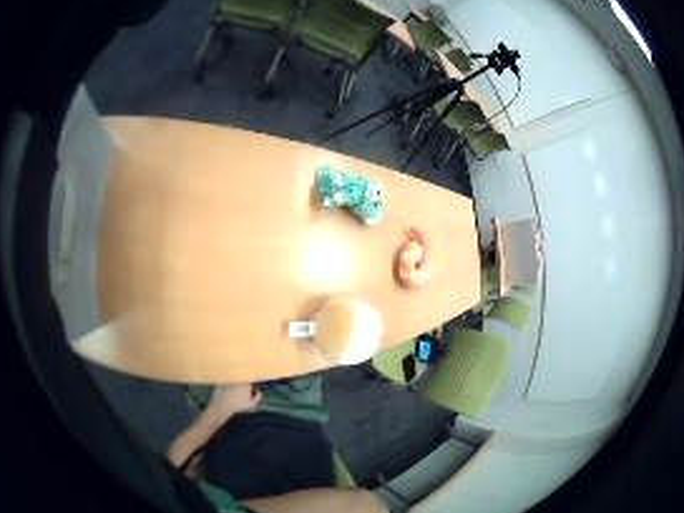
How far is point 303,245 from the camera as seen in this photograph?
35.3 cm

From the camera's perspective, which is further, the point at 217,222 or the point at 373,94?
the point at 373,94

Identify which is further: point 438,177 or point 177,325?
point 438,177

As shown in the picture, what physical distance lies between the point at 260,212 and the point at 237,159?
0.359 feet

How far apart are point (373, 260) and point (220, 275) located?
0.317 m

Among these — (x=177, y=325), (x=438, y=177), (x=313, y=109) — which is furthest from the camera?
(x=438, y=177)

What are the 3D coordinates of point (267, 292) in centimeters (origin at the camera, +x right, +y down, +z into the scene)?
(-12.9, 6.5, 31.6)

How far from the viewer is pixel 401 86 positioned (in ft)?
5.728

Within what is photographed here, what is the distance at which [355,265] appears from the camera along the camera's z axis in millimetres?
413

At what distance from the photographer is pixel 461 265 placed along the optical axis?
26.24 inches

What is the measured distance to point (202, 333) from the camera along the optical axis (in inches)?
9.99

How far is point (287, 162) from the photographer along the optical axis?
13.29 inches

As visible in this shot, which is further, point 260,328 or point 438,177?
point 438,177

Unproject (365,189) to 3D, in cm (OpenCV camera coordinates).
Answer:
(4.7, -12.9, 35.4)

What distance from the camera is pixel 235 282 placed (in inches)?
11.35

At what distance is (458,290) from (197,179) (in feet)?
2.743

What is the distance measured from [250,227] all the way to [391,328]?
15.60 inches

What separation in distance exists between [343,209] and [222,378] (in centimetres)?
40.5

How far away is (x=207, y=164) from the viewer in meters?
0.259

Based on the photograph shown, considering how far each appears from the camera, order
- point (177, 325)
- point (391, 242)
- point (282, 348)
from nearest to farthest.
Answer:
point (177, 325) < point (282, 348) < point (391, 242)

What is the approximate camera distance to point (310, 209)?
36.2cm

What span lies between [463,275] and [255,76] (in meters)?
1.759

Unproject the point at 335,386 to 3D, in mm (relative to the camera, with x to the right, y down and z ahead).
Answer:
(-40, 984, 1281)
